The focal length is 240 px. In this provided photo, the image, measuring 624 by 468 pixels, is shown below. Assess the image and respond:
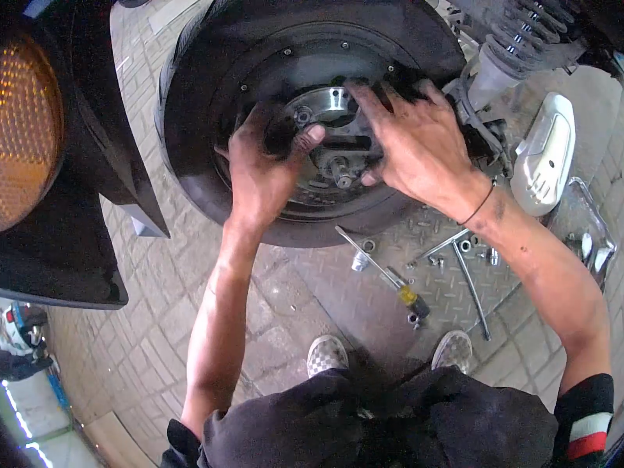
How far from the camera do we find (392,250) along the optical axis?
50.9 centimetres

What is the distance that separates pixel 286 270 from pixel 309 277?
0.059m

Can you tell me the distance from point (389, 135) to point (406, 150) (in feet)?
0.066

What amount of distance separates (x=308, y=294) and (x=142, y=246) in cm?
62.2

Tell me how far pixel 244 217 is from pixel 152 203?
15.1 cm

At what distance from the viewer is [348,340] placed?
20.44 inches

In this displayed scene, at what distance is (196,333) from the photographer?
0.263 m

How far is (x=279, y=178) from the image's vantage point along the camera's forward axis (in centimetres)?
22.3

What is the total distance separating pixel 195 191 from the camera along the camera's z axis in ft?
1.051

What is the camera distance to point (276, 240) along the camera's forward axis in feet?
1.444

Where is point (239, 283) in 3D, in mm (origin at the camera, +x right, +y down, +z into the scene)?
(-80, 54, 255)

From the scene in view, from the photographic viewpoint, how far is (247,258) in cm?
24.9

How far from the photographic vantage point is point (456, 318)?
0.463 metres

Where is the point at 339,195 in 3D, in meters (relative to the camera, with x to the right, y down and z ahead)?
(0.040, -0.056, 0.346)

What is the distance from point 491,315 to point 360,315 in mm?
337

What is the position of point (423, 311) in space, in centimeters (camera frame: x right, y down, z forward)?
(24.2, 17.0, 46.4)

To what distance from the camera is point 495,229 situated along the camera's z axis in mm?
167

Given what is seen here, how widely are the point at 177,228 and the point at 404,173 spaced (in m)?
0.675
